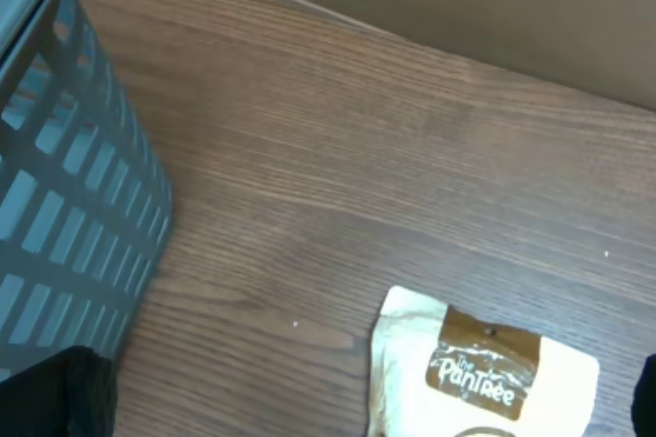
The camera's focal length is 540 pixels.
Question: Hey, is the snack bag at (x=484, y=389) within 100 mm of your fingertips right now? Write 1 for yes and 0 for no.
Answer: 0

